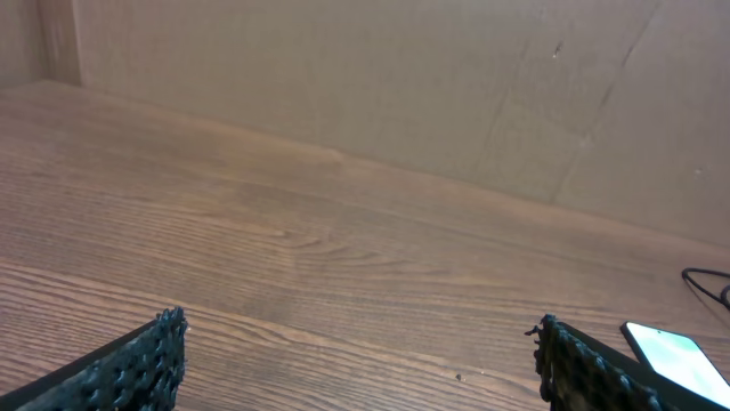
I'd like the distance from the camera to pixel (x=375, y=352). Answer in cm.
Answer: 29.0 centimetres
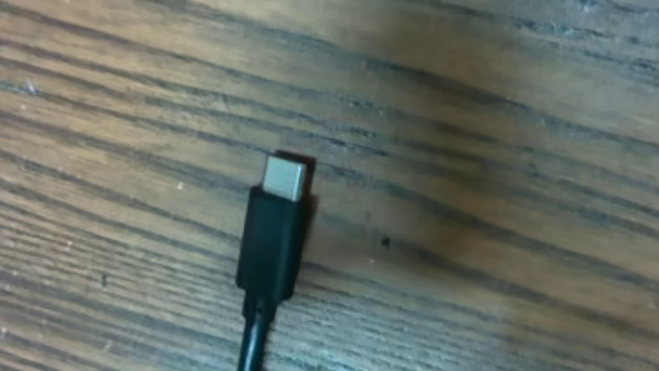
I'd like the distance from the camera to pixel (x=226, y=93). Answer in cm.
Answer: 11.5 centimetres
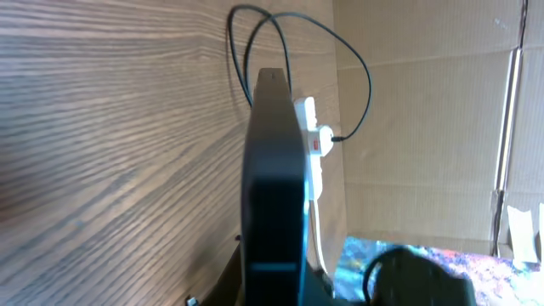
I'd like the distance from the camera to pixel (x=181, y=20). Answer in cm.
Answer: 25.4 centimetres
